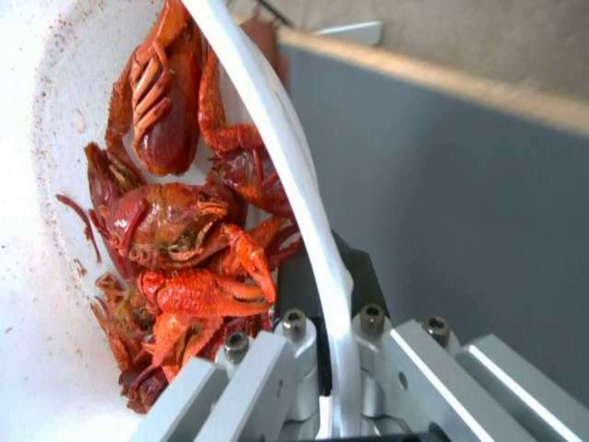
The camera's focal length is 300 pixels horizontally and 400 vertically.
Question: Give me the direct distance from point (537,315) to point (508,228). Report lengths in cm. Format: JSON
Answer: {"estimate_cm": 5.7}

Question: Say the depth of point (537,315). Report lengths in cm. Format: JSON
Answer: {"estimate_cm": 23.8}

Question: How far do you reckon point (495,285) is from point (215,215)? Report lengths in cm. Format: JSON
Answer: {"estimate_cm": 24.5}

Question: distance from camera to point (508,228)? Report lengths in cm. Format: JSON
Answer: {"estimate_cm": 24.1}

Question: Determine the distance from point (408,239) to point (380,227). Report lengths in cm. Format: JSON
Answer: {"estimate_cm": 3.4}

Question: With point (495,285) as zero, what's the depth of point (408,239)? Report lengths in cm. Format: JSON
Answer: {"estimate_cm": 5.3}

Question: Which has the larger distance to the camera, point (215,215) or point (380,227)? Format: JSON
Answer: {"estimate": "point (380,227)"}

